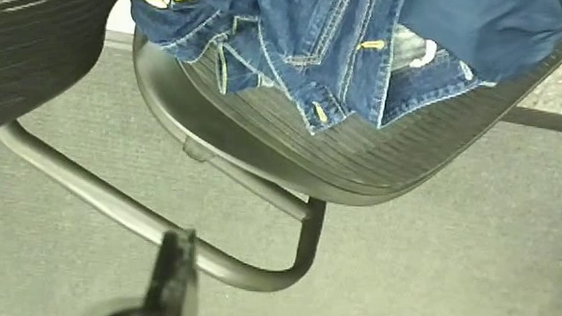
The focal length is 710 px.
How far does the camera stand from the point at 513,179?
4.710 ft

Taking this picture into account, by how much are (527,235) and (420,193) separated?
24.7 cm

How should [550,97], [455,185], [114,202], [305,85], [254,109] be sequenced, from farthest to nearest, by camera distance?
[455,185] > [550,97] > [254,109] > [305,85] > [114,202]

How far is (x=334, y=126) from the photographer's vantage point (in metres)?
0.88

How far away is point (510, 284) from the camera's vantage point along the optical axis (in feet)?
5.20

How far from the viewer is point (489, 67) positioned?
70.8 centimetres

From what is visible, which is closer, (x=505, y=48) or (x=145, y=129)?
(x=505, y=48)

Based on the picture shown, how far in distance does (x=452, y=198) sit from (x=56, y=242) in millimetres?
872

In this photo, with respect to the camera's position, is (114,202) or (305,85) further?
(305,85)

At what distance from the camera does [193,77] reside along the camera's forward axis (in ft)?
2.77

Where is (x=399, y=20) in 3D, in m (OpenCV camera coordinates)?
(0.113, -0.132, 0.688)

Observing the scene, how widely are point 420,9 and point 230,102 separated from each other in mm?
280

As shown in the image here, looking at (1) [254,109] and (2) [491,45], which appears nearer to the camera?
(2) [491,45]

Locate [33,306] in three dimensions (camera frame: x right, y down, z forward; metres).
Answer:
(-0.603, 0.363, 1.692)

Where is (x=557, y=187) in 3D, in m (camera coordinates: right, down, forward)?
(0.549, 0.059, 1.437)

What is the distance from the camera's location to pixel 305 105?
2.600 ft

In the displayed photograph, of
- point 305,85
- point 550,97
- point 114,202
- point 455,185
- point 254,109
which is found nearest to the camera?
point 114,202

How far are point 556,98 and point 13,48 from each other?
1060 mm

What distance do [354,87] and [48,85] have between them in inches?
11.82

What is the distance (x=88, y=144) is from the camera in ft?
4.74

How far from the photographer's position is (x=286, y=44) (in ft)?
2.37

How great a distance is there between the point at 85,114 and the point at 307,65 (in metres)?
0.79

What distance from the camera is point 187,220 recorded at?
153.2cm
